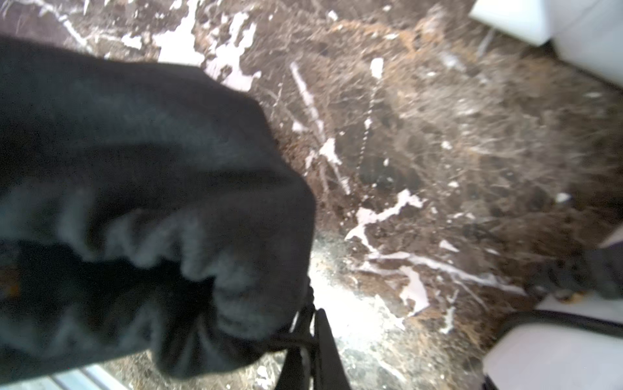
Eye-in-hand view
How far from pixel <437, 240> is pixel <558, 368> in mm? Looks like 64 millimeters.
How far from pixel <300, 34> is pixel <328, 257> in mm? Looks like 145 millimeters.
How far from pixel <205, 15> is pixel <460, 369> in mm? Looks like 290 millimeters.
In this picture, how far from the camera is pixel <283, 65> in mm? Close to 156 millimeters.
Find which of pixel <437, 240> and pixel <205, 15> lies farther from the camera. Pixel <205, 15> sits farther back.
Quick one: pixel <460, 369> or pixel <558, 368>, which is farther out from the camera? Pixel <460, 369> is the more distant one.
